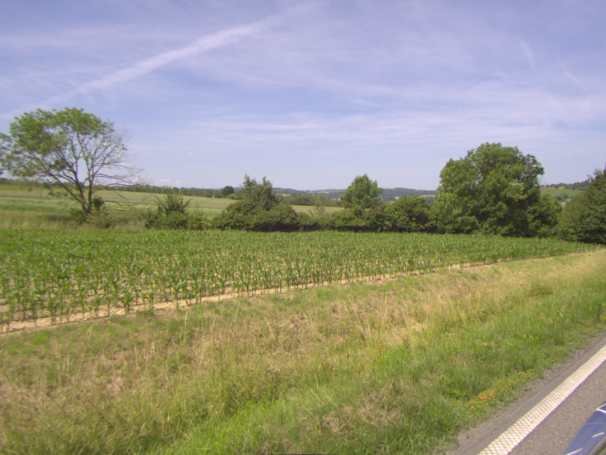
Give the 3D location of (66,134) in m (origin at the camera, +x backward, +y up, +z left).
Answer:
(-37.28, 8.84, 23.36)

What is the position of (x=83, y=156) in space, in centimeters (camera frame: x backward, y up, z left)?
(-3418, 624, 1985)

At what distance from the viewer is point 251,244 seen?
21.3 metres

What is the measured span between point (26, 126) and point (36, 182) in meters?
4.88

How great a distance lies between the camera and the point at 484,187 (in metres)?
44.9

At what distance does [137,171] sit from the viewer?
137 ft

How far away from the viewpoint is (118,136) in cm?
3927

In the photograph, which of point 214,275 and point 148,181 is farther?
point 148,181

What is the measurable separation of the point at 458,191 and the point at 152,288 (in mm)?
43281

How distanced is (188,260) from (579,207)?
53.1m

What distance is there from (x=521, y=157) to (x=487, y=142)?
4509 millimetres

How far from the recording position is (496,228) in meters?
44.3

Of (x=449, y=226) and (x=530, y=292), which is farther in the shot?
(x=449, y=226)

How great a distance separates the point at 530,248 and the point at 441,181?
2317 centimetres

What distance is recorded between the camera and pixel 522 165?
145 feet

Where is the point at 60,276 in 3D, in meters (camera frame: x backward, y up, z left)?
(-10.29, -1.28, 6.58)

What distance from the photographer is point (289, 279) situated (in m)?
12.1

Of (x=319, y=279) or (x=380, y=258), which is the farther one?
(x=380, y=258)

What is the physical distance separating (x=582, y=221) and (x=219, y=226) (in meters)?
42.8

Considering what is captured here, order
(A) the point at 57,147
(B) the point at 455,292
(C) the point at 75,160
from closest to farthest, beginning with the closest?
(B) the point at 455,292
(A) the point at 57,147
(C) the point at 75,160

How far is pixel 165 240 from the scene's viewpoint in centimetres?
2177

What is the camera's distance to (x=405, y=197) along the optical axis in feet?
146

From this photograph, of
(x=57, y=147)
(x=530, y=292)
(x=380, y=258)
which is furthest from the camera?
(x=57, y=147)
